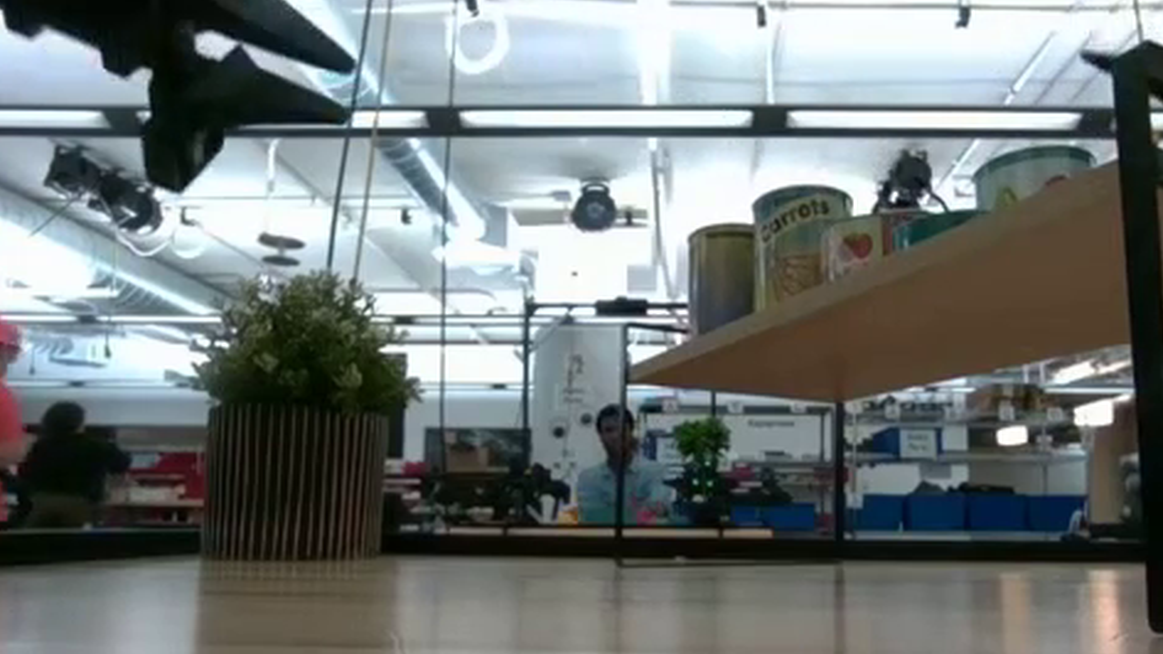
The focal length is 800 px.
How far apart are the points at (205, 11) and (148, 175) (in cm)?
11.2
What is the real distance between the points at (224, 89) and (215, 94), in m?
0.007
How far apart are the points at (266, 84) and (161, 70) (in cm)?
4.7
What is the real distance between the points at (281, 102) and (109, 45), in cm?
7.4
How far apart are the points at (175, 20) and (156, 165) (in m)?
0.076
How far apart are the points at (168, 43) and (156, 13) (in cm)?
3.5
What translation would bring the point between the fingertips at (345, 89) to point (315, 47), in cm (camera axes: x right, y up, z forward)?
-0.4, 1.0, -2.5
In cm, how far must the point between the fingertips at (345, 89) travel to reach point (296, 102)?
2.7
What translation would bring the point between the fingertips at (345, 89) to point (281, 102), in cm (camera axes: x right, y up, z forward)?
-3.3, -0.6, 0.0
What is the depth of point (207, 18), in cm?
36.5
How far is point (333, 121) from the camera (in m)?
0.418
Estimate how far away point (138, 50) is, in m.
0.393
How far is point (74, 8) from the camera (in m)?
0.367
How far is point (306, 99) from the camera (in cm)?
41.7
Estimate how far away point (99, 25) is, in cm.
37.1
